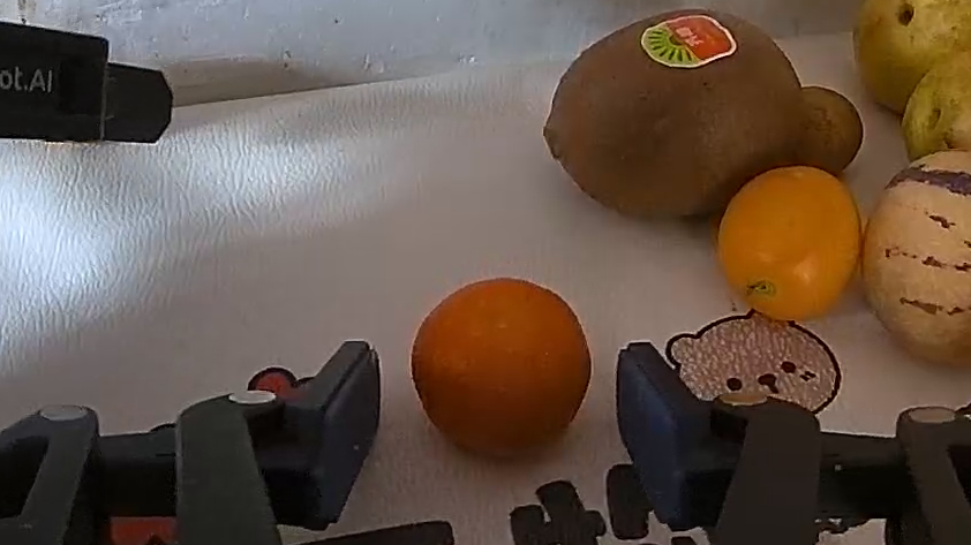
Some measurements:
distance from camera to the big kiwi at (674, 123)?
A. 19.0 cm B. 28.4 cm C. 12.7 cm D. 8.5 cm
A.
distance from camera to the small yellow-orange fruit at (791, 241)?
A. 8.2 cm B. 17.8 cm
B.
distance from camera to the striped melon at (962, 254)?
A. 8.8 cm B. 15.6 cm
B.
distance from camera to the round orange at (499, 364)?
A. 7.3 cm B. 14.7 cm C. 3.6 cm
B.
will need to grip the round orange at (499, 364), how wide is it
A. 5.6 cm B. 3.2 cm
B.
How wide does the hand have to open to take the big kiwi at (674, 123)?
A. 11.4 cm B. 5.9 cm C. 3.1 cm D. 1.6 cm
B.
